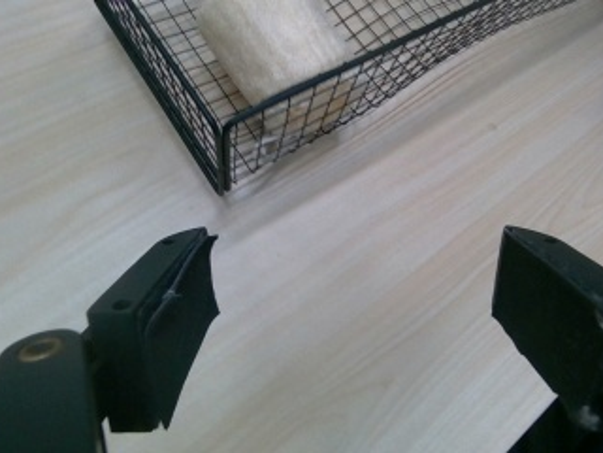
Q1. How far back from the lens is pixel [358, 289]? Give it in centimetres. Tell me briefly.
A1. In camera coordinates, pixel [358, 289] has a depth of 23.1 centimetres.

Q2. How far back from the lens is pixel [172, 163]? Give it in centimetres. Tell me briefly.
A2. In camera coordinates, pixel [172, 163] has a depth of 23.3 centimetres.

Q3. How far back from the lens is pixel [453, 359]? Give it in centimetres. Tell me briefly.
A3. In camera coordinates, pixel [453, 359] has a depth of 22.9 centimetres.

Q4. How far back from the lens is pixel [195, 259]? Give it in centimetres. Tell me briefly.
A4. In camera coordinates, pixel [195, 259] has a depth of 8.7 centimetres.

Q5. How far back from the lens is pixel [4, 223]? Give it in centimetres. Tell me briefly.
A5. In camera coordinates, pixel [4, 223] has a depth of 21.0 centimetres.

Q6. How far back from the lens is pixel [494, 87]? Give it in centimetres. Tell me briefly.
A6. In camera coordinates, pixel [494, 87] has a depth of 28.6 centimetres.

